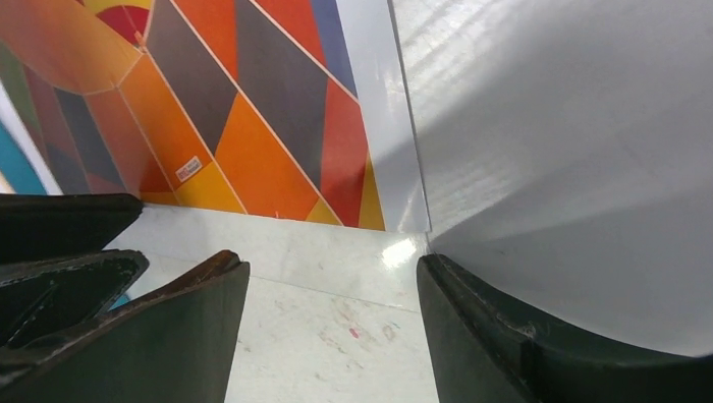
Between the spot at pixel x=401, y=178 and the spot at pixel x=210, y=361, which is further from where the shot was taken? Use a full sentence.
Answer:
When the spot at pixel x=210, y=361 and the spot at pixel x=401, y=178 are compared by camera distance, the farther is the spot at pixel x=401, y=178.
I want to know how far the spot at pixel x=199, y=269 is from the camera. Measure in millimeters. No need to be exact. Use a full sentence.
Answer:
The spot at pixel x=199, y=269 has a depth from the camera of 122 mm.
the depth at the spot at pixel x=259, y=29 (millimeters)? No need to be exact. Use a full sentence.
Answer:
The spot at pixel x=259, y=29 has a depth from the camera of 140 mm.
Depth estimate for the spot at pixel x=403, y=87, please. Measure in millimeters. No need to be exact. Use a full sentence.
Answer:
From the viewpoint of this photo, the spot at pixel x=403, y=87 is 122 mm away.
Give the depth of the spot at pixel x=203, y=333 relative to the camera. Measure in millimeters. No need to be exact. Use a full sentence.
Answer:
From the viewpoint of this photo, the spot at pixel x=203, y=333 is 104 mm away.
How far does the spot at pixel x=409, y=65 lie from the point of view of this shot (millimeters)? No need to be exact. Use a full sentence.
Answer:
The distance between the lens and the spot at pixel x=409, y=65 is 118 mm.
